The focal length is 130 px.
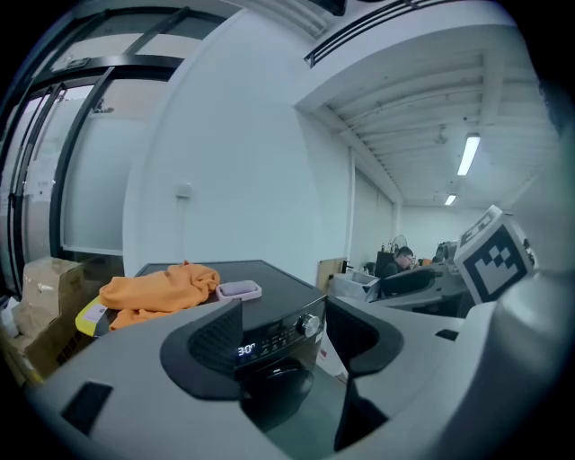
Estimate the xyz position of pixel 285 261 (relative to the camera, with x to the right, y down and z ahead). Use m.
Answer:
(-0.014, 0.287, 1.257)

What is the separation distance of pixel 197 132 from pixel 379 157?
3.069 meters

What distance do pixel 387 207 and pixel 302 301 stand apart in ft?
15.258

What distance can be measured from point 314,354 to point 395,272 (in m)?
1.682

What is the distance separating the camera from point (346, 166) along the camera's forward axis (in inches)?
71.97

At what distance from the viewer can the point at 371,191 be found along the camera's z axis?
9.087 feet

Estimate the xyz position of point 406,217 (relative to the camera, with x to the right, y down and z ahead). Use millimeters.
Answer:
(4019, -459, 3671)

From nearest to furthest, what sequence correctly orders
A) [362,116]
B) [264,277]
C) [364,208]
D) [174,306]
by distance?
[174,306], [264,277], [362,116], [364,208]

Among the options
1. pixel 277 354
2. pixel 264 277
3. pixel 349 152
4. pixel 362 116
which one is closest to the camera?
pixel 277 354

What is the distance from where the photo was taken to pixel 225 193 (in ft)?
2.980

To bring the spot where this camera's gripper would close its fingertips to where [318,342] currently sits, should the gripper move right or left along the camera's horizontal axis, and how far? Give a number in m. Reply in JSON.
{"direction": "right", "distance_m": 0.106}

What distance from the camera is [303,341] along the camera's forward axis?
0.336m

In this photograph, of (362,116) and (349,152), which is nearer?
(362,116)

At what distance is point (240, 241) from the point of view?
0.995 m

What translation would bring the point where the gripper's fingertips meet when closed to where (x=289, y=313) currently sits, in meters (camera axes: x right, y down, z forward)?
(-0.001, 0.146, 0.192)

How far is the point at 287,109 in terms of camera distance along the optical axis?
113.0 cm

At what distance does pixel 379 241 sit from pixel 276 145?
3555 mm

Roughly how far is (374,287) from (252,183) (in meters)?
1.709

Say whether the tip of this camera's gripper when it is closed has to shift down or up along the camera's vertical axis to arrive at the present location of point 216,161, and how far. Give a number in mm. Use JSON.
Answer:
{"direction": "up", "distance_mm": 555}

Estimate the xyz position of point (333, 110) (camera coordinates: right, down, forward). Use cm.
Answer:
(63.4, -162.9, 141.6)

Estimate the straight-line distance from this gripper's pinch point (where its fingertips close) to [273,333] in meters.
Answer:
0.240

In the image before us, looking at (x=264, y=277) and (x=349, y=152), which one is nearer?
(x=264, y=277)

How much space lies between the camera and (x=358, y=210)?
2347mm

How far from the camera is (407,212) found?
3667mm

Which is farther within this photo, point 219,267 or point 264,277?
point 219,267

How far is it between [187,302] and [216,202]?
77.0 centimetres

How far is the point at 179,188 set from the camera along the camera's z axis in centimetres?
71.9
